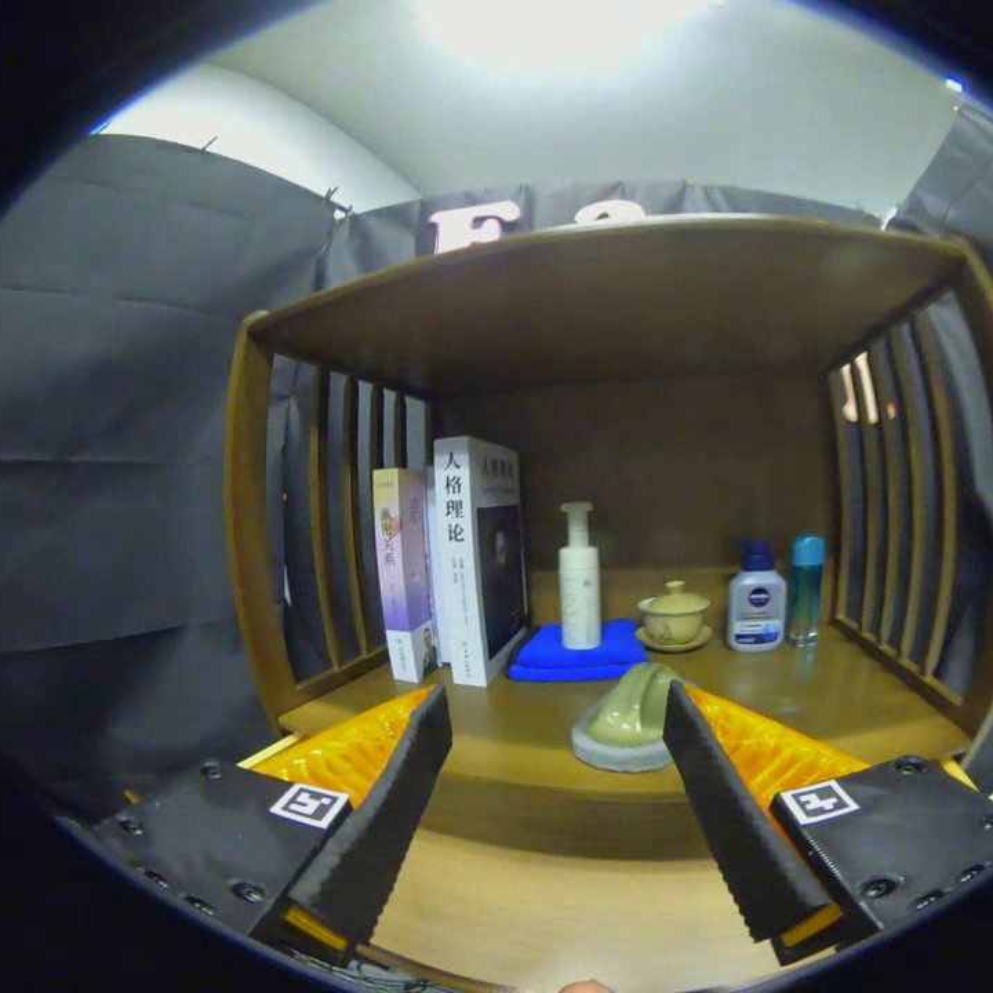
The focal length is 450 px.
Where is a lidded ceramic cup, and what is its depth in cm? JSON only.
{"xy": [673, 618], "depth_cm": 46.2}
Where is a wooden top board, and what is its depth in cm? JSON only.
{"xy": [607, 295], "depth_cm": 31.4}
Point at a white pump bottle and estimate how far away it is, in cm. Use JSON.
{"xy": [579, 581], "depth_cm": 48.1}
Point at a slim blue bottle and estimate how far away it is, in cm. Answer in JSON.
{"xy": [804, 590], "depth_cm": 43.9}
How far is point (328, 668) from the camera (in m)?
0.388
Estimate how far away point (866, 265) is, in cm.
21.7
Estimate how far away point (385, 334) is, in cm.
35.4
